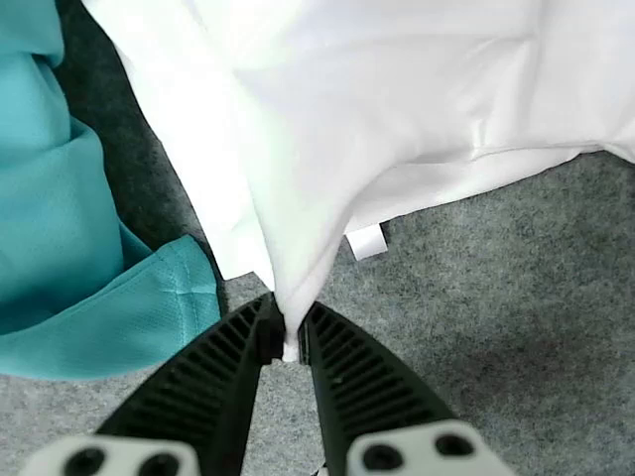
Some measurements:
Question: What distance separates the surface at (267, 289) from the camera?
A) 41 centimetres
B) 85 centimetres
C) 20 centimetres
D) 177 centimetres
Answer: C

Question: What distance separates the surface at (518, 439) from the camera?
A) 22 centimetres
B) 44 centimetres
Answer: A

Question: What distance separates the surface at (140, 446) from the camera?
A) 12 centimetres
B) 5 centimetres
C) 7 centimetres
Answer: C

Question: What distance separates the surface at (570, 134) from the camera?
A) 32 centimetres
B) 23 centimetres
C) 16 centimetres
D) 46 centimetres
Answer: C

